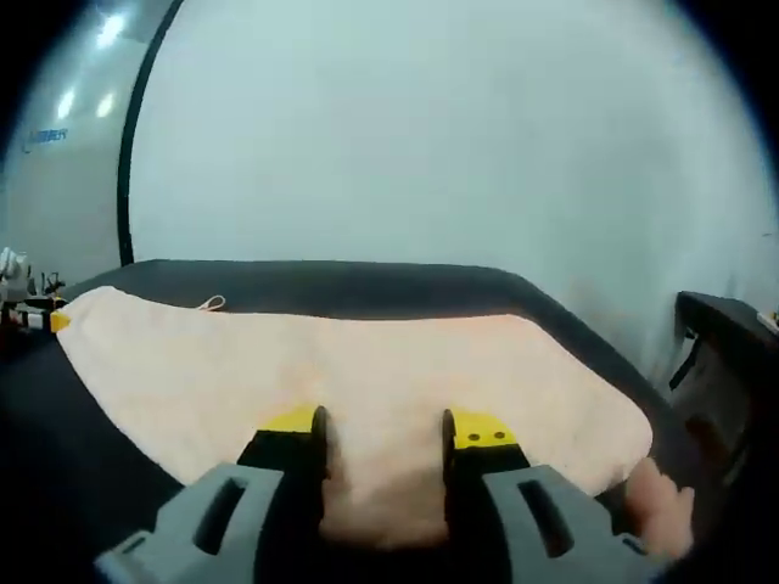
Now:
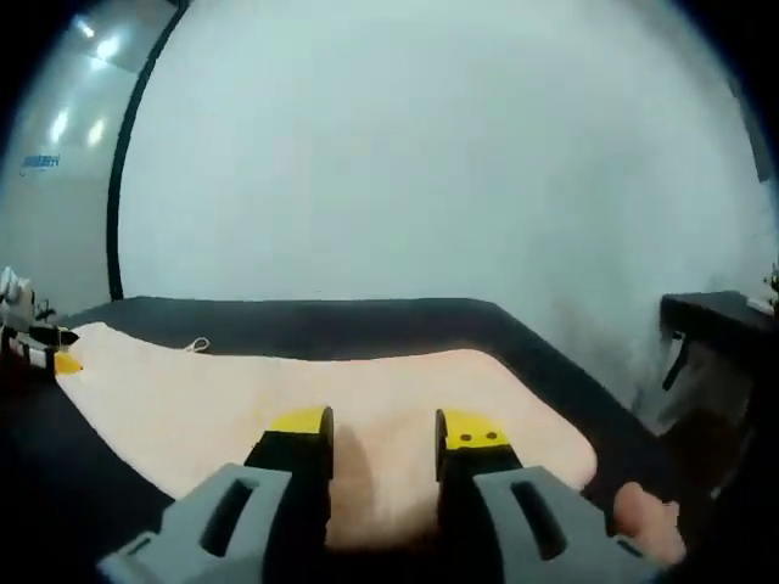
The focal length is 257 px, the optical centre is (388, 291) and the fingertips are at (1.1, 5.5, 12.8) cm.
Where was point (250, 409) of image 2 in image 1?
[268, 373]
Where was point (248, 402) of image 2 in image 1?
[267, 365]
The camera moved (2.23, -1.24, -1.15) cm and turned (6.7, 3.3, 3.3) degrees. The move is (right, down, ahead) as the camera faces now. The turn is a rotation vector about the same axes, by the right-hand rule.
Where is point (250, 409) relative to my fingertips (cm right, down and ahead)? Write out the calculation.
Same point in image 1: (268, 373)
Lens distortion: too large to triangulate
Depth ≈ 14.8 cm
Right of the camera ≈ -9.8 cm
Down from the camera ≈ 8.3 cm
From the fingertips = (right, down, depth) - fingertips = (-9.8, 8.3, 14.8) - (1.1, 5.5, 12.8) = (-10.9, 2.8, 2.0) cm
Between the fingers? no
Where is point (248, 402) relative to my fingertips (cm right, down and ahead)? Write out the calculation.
Same point in image 1: (267, 365)
Lens distortion: too large to triangulate
Depth ≈ 15.5 cm
Right of the camera ≈ -10.2 cm
Down from the camera ≈ 8.1 cm
From the fingertips = (right, down, depth) - fingertips = (-10.2, 8.1, 15.5) - (1.1, 5.5, 12.8) = (-11.3, 2.6, 2.7) cm
Between the fingers? no
